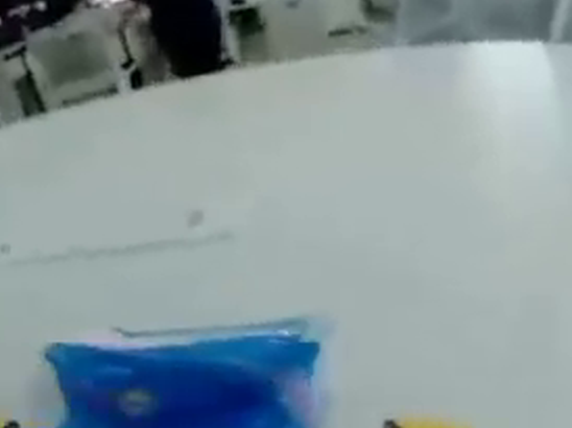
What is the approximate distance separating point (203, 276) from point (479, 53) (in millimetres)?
722

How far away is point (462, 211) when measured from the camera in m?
0.325

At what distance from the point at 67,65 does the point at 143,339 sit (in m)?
2.383

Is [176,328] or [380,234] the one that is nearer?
[176,328]

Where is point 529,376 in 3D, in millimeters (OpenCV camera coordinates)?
(129, 79, 193)

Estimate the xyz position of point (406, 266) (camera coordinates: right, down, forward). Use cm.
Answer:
(7.9, 3.3, 28.1)

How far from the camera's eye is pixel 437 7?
6.864 ft

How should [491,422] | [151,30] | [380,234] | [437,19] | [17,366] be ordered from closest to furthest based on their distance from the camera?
1. [491,422]
2. [17,366]
3. [380,234]
4. [437,19]
5. [151,30]

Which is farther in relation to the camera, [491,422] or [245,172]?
[245,172]

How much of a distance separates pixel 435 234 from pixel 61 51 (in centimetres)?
241.7

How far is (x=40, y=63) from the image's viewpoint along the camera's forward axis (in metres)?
2.154

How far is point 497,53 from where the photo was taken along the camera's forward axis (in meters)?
0.747

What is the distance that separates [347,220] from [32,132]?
71.5 centimetres

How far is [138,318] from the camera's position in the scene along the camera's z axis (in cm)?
26.9

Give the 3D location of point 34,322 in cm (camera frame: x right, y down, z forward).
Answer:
(-17.8, 7.8, 27.4)

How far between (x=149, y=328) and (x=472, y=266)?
21.2 centimetres

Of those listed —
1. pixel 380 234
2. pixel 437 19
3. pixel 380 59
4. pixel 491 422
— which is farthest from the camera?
pixel 437 19

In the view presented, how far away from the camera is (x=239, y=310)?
0.877 ft

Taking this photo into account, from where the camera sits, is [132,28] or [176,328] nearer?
[176,328]

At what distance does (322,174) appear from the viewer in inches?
16.12

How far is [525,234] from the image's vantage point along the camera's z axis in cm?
28.9

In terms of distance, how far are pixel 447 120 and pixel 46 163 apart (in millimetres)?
544

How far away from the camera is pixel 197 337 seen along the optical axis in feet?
0.821
